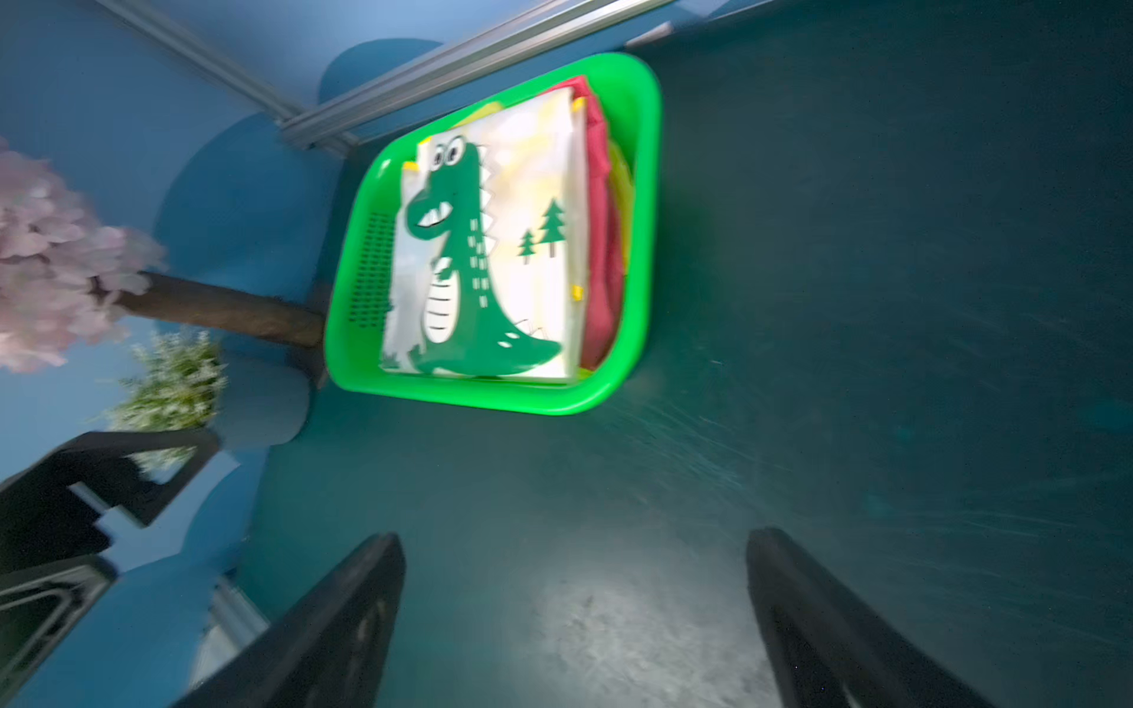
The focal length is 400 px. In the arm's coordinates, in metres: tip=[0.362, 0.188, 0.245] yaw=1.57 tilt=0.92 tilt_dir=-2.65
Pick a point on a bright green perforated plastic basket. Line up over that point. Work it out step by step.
Bright green perforated plastic basket: at (623, 82)
Going straight down, the gripper lands at: (736, 512)
Gap right in the image ≈ -0.031 m
Gap up in the image ≈ 0.296 m
Image right, in the arm's axes = (cos(yaw), sin(yaw)) = (cos(1.57), sin(1.57)) = (0.001, 1.000)
Image up, in the arm's axes = (-sin(yaw), cos(yaw)) = (-1.000, 0.001)
Move = gap right × image right + gap up × image up = -0.031 × (0.001, 1.000) + 0.296 × (-1.000, 0.001) = (-0.296, -0.031) m
Target = tip + move = (0.362, 0.188) + (-0.296, -0.031) = (0.066, 0.157) m
Distance to move = √((-0.296)² + (-0.031)²) = 0.298 m
Lined up before the move (within 0.02 m)? 0.298 ≥ 0.02, so no
